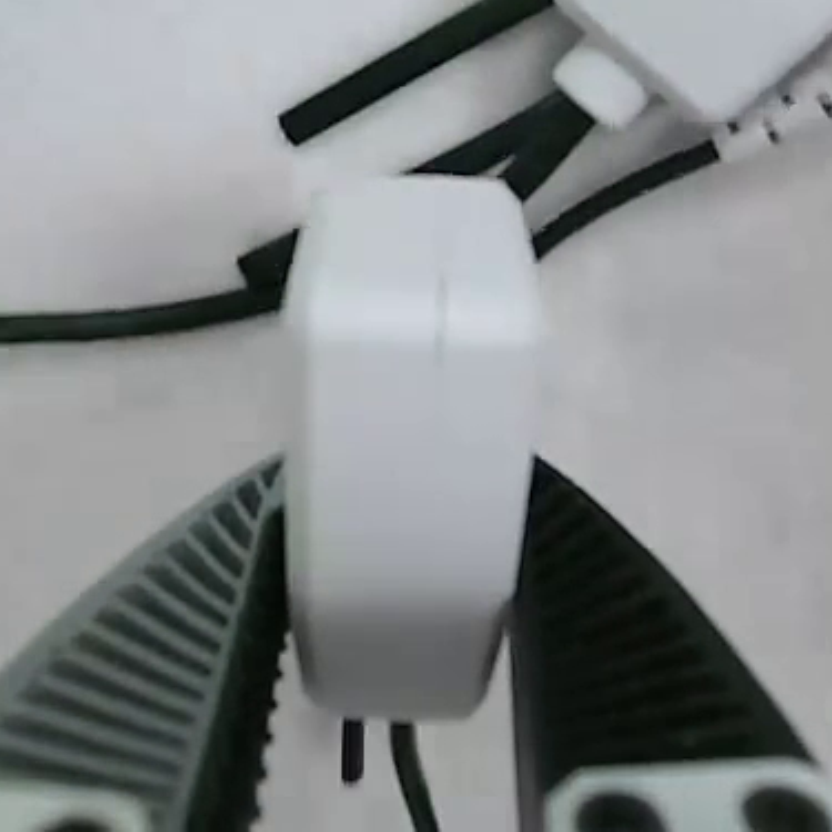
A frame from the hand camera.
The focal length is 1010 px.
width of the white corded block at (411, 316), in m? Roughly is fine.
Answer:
0.02 metres.
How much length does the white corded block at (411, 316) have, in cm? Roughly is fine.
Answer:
6 centimetres.
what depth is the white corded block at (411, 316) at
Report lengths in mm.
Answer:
89 millimetres.
